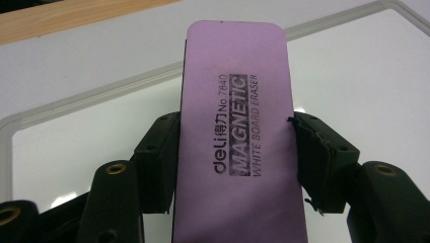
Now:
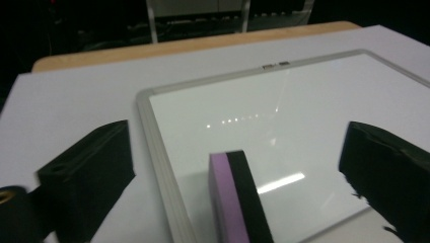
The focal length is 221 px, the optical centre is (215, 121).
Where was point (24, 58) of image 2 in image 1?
out of view
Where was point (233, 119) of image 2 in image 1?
hidden
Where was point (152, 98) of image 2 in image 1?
[22, 134]
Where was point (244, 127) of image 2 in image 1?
hidden
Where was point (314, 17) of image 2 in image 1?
out of view
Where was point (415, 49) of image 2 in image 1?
out of view
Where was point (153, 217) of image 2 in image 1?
out of view
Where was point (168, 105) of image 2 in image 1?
[46, 149]
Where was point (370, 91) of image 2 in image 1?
[388, 94]
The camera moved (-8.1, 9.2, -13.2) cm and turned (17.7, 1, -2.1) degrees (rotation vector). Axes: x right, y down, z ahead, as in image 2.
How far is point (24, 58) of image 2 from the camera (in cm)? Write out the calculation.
Same point in image 1: out of view, so can't triangulate
Depth by eye: about 116.6 cm
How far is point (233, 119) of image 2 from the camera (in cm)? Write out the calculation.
Same point in image 1: hidden, so can't triangulate
Depth by eye: about 28.0 cm
